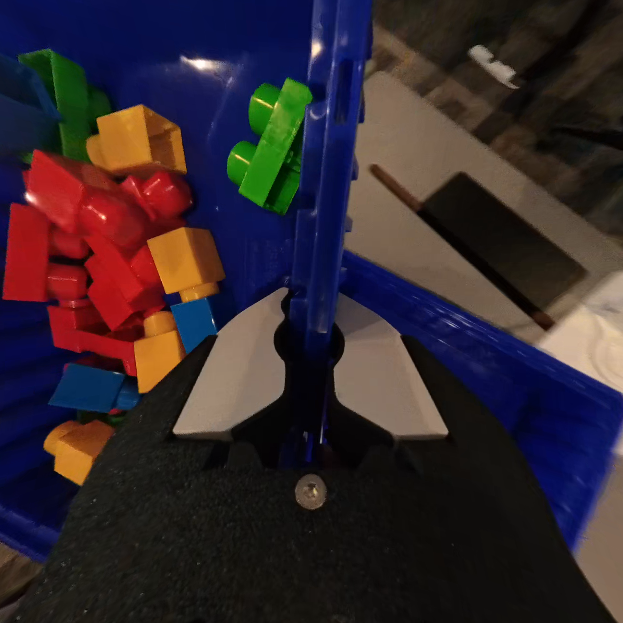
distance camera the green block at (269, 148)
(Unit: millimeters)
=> About 119 mm.
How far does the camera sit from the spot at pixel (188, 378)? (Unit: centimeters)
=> About 7.7 cm.
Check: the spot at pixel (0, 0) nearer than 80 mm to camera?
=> No.
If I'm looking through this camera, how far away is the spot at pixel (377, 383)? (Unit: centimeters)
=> About 7.5 cm.
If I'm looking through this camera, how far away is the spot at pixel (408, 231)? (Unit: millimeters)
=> About 449 mm.
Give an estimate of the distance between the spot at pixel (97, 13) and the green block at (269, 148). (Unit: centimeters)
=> About 13.7 cm.
